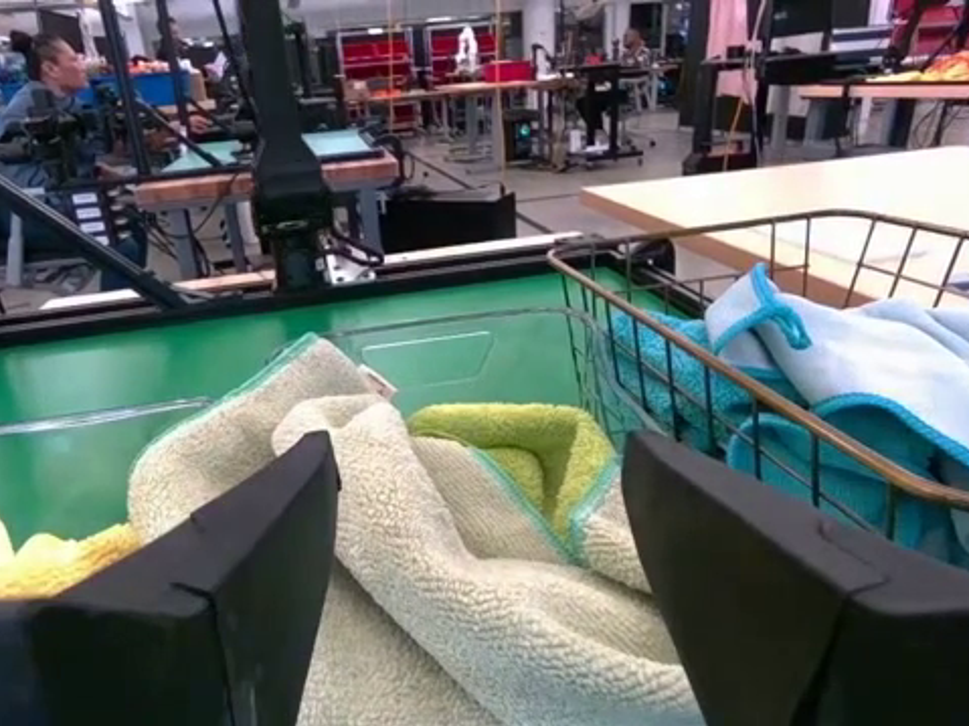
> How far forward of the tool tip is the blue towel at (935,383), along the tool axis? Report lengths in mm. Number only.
120
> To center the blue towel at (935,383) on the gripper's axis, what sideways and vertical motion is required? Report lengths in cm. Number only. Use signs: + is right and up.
(+17.6, -3.2)
